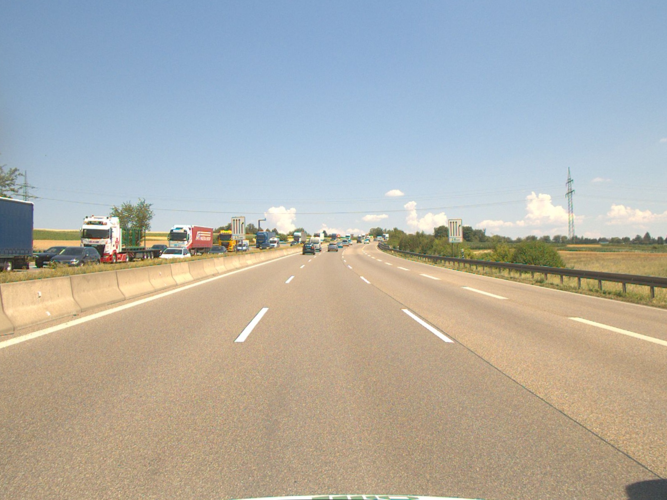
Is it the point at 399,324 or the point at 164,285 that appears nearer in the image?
the point at 399,324

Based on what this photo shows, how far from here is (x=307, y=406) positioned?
21.4ft

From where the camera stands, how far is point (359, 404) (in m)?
6.65

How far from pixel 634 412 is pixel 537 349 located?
13.4 feet

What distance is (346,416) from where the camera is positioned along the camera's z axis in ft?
20.4

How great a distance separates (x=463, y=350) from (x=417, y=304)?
27.0ft

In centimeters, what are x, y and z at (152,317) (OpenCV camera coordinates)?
(-395, 140, 1468)

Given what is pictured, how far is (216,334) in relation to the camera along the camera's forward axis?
11875 mm

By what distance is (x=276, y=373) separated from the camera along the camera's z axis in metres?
8.35

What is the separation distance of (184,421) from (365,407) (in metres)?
1.75

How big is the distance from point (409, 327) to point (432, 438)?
309 inches

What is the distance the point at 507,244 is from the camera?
52.4 m

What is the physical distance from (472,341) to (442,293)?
12114 millimetres

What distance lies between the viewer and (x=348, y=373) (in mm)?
8395

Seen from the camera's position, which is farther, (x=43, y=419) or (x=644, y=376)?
(x=644, y=376)

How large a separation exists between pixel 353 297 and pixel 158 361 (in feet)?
40.4

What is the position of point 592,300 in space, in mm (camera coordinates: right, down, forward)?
(8012, 1488, 20897)

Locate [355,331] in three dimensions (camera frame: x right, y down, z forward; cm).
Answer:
(41, 145, 1249)

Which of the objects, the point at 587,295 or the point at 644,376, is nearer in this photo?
the point at 644,376

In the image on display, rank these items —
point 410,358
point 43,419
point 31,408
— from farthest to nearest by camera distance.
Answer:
point 410,358 > point 31,408 > point 43,419

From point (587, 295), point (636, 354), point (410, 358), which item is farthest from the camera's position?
point (587, 295)

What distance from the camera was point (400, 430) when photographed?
19.0 ft

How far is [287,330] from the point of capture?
41.2 feet
